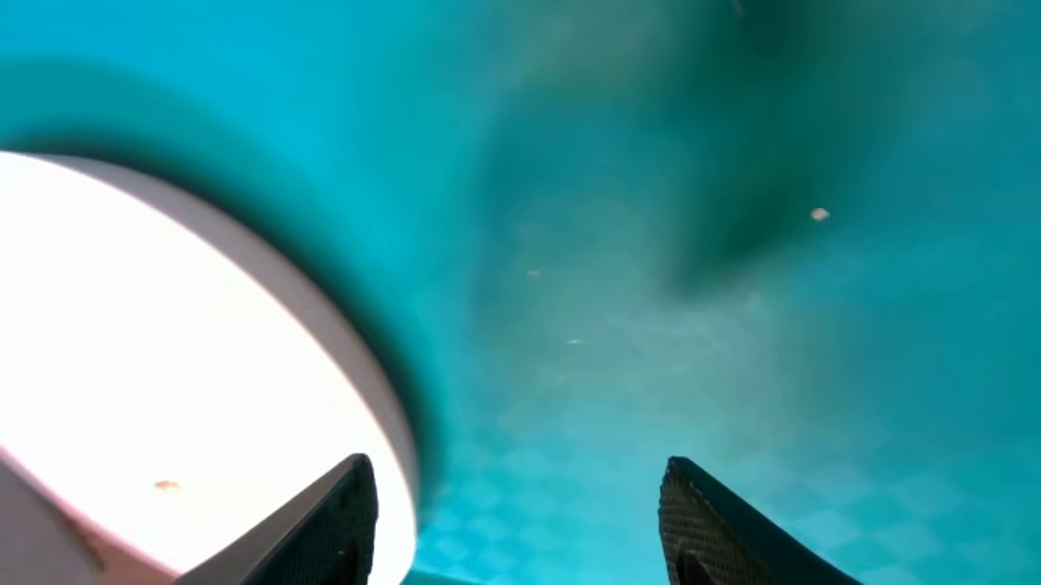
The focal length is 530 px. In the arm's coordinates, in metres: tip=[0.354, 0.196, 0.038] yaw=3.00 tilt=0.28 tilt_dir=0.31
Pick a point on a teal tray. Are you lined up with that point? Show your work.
Teal tray: pixel (820, 212)
Where the gripper would land: (559, 348)
Gap right in the picture ≈ 0.048 m
Gap up in the picture ≈ 0.040 m
Picture right, in the arm's axes = (cos(yaw), sin(yaw)) = (cos(3.00), sin(3.00)) = (-0.990, 0.141)
Picture up, in the arm's axes = (-sin(yaw), cos(yaw)) = (-0.141, -0.990)
Move = gap right × picture right + gap up × picture up = 0.048 × (-0.990, 0.141) + 0.040 × (-0.141, -0.990) = (-0.053, -0.033) m
Goal = tip + move = (0.354, 0.196) + (-0.053, -0.033) = (0.301, 0.163) m
Length of the move = √((-0.053)² + (-0.033)²) = 0.062 m
Lined up (within 0.02 m)? 0.062 ≥ 0.02, so no
